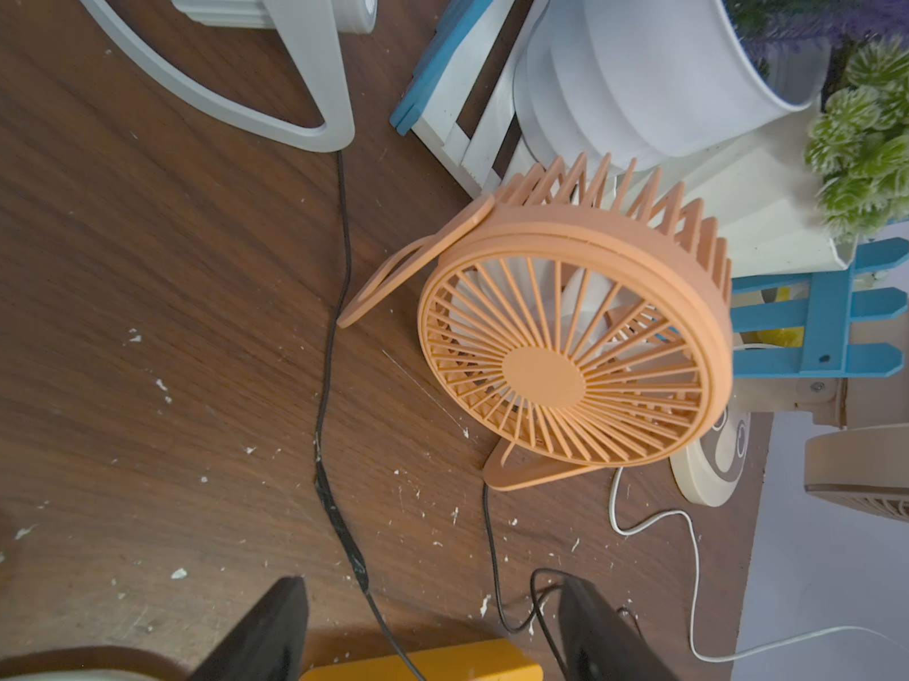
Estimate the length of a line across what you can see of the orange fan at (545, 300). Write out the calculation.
Physical size ≈ 13.6 cm
Edge pixels: (478, 199), (651, 462)
Apparent size = √((651 - 478)² + (462 - 199)²) = 315 px
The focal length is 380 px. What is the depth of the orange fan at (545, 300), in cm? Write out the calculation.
Depth = focal length × physical size / apparent size = 380 × 13.6 / 315 = 16.4 cm
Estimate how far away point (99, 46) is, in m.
0.154
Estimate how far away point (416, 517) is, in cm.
24.4
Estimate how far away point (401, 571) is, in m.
0.236
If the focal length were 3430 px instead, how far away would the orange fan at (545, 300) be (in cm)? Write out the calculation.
Depth = focal length × physical size / apparent size = 3430 × 13.6 / 315 = 148.1 cm
